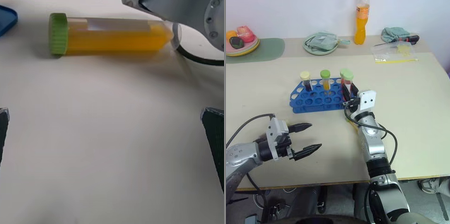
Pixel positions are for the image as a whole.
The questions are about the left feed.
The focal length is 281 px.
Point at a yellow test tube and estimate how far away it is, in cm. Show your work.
Location: (108, 37)
Edges: (49, 35), (171, 35)
Size in the image = 171 − 49 = 122 px
Real size ≈ 10.9 cm
Distance from the camera = focal length × real size / size in the image = 281 × 10.9 / 122 = 25.1 cm
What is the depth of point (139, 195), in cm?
16.0
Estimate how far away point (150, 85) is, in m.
0.230
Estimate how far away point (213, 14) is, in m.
0.187
